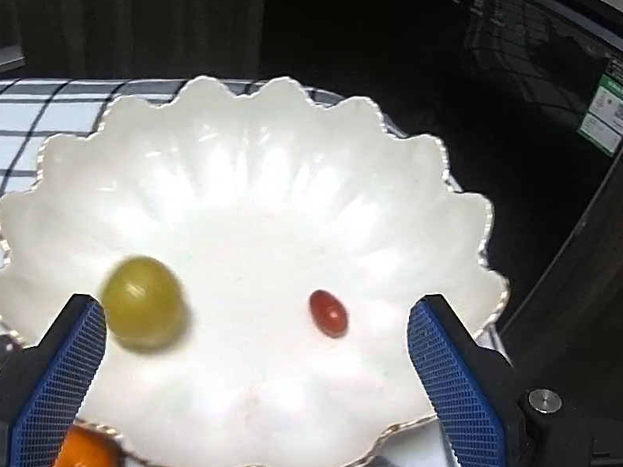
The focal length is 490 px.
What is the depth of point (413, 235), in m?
0.30
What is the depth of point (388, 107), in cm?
62.3
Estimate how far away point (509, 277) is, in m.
0.52
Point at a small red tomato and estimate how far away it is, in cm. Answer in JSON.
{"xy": [330, 318], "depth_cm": 26.4}
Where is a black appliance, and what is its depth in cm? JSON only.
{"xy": [501, 33], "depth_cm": 43.7}
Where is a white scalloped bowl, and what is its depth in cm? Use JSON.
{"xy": [269, 197], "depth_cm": 35.6}
